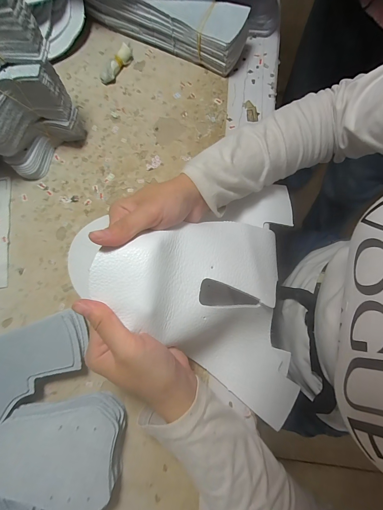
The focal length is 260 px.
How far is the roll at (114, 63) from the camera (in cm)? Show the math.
Endpoints: (130, 47), (103, 83)
Actual size ≈ 6.3 cm
Size in pixels = sqrt((130 - 103)^2 + (83 - 47)^2) = 45 px
Distance from the camera = focal length * actual size / size in pixels = 260 * 6.3 / 45 = 36.4 cm
